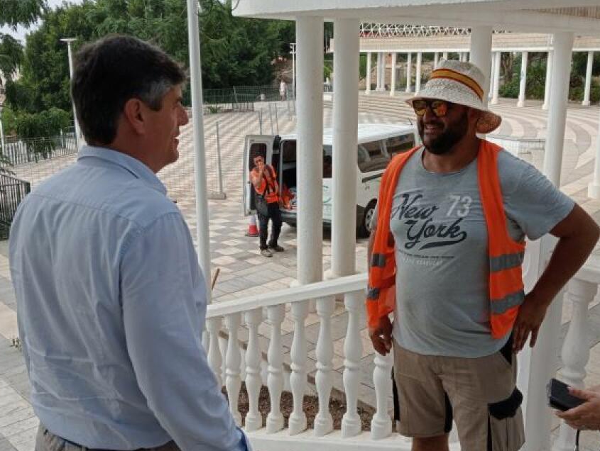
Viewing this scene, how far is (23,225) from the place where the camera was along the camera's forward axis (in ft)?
5.03

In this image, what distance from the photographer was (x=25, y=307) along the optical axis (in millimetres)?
1584

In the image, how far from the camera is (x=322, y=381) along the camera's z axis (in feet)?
11.3

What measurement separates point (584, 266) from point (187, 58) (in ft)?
131

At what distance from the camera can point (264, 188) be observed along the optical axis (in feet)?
35.7

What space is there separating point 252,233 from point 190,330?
1132 cm

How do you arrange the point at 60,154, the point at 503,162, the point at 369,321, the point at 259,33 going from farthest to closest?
the point at 259,33 > the point at 60,154 > the point at 369,321 > the point at 503,162

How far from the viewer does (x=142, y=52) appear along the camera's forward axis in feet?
4.70

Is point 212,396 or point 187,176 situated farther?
point 187,176

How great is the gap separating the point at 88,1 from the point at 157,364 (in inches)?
2035

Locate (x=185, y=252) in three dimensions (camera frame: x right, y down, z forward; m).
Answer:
(-0.25, 0.06, 1.40)

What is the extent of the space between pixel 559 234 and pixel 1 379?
22.3 ft

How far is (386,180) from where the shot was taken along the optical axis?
2334 mm

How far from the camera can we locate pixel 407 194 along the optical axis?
2196 mm

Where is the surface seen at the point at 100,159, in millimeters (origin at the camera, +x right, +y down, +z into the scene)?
(-445, -149, 1464)

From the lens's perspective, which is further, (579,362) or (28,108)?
(28,108)

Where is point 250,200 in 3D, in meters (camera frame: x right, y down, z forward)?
(-0.97, -0.50, 12.76)

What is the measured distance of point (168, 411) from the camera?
142 cm

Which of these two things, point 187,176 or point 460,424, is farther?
point 187,176

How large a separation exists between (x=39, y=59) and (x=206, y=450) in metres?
47.2

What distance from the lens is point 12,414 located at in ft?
21.1

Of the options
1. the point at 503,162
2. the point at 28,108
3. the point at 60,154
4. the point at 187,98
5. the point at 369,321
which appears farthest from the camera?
the point at 187,98

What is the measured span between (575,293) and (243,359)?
3548 mm
